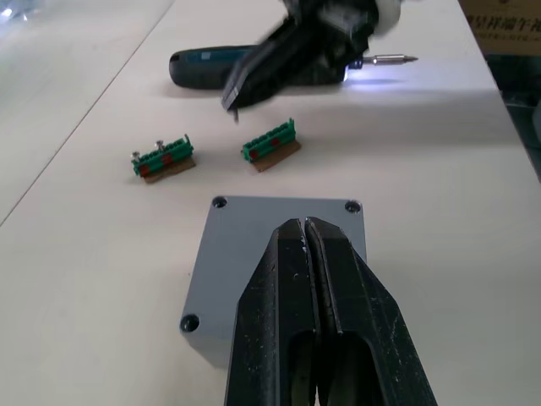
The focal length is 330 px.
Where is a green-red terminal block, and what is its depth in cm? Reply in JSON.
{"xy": [265, 144], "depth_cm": 26.8}
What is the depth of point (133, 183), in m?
0.272
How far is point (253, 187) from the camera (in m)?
0.260
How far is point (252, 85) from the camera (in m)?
0.221
